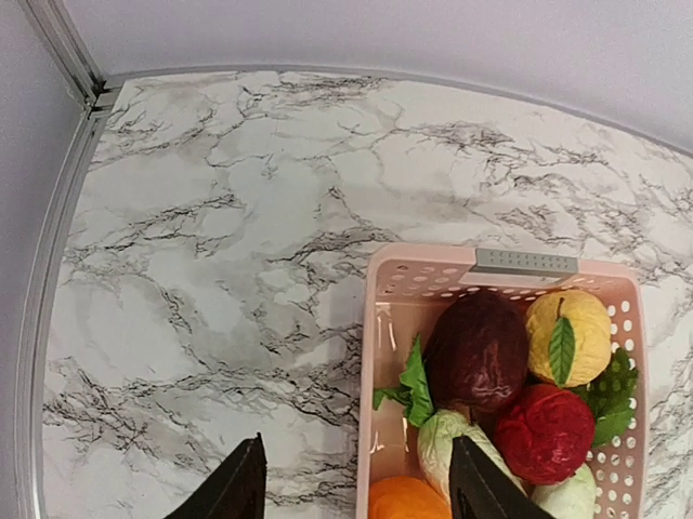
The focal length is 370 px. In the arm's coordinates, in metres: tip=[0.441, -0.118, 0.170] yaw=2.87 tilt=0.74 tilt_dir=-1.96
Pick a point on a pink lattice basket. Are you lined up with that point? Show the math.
Pink lattice basket: at (415, 280)
Spot straight below the gripper: (333, 408)
Offset right in the image ≈ 0.051 m
Offset up in the image ≈ 0.084 m
Image right, in the arm's axes = (cos(yaw), sin(yaw)) = (cos(2.87), sin(2.87)) = (-0.963, 0.268)
Image up, in the arm's axes = (-sin(yaw), cos(yaw)) = (-0.268, -0.963)
Move = offset right * image right + offset up * image up = 0.051 * (-0.963, 0.268) + 0.084 * (-0.268, -0.963) = (-0.072, -0.067) m
Goal = tip + move = (0.441, -0.118) + (-0.072, -0.067) = (0.369, -0.185) m
Distance to move = sqrt((-0.072)^2 + (-0.067)^2) = 0.098 m
Lined up (within 0.02 m)? 0.098 >= 0.02, so no
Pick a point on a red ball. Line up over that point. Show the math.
Red ball: at (545, 431)
Spot straight below the gripper: (333, 408)
Offset right in the image ≈ 0.130 m
Offset up in the image ≈ -0.021 m
Image right, in the arm's axes = (cos(yaw), sin(yaw)) = (cos(2.87), sin(2.87)) = (-0.963, 0.268)
Image up, in the arm's axes = (-sin(yaw), cos(yaw)) = (-0.268, -0.963)
Move = offset right * image right + offset up * image up = 0.130 * (-0.963, 0.268) + (-0.021) * (-0.268, -0.963) = (-0.120, 0.055) m
Goal = tip + move = (0.441, -0.118) + (-0.120, 0.055) = (0.321, -0.063) m
Distance to move = sqrt((-0.120)^2 + 0.055^2) = 0.132 m
Lined up to begin with (within 0.02 m)? 0.132 >= 0.02, so no
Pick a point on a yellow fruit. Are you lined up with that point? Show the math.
Yellow fruit: at (586, 313)
Spot straight below the gripper: (333, 408)
Offset right in the image ≈ 0.169 m
Offset up in the image ≈ 0.054 m
Image right, in the arm's axes = (cos(yaw), sin(yaw)) = (cos(2.87), sin(2.87)) = (-0.963, 0.268)
Image up, in the arm's axes = (-sin(yaw), cos(yaw)) = (-0.268, -0.963)
Move = offset right * image right + offset up * image up = 0.169 * (-0.963, 0.268) + 0.054 * (-0.268, -0.963) = (-0.177, -0.007) m
Goal = tip + move = (0.441, -0.118) + (-0.177, -0.007) = (0.264, -0.125) m
Distance to move = sqrt((-0.177)^2 + (-0.007)^2) = 0.177 m
Lined up (within 0.02 m)? 0.177 >= 0.02, so no
